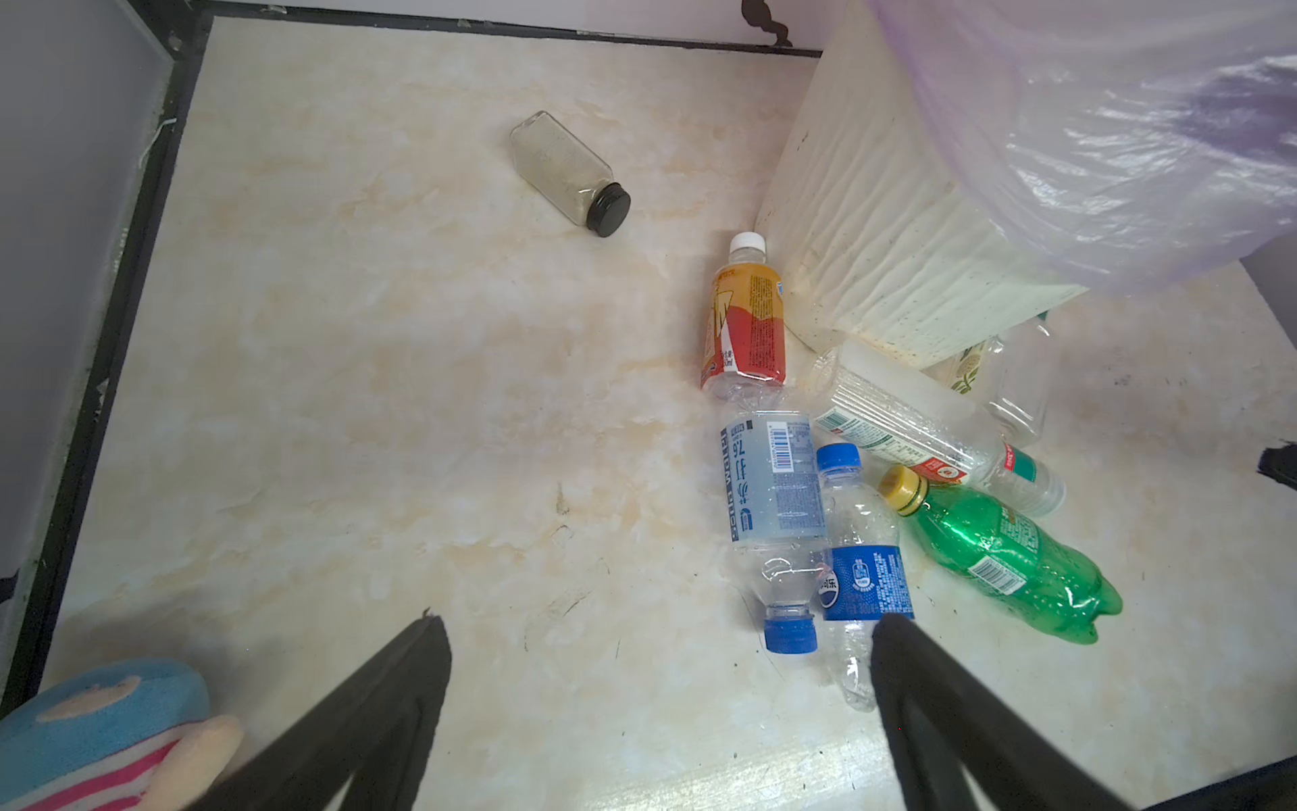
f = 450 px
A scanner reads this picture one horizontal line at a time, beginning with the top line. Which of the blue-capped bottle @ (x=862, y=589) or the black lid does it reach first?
The black lid.
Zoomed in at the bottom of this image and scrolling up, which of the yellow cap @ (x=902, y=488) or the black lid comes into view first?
The yellow cap.
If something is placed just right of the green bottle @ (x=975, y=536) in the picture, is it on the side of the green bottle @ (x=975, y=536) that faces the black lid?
No.
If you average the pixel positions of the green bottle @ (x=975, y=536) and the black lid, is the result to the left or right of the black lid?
Right.
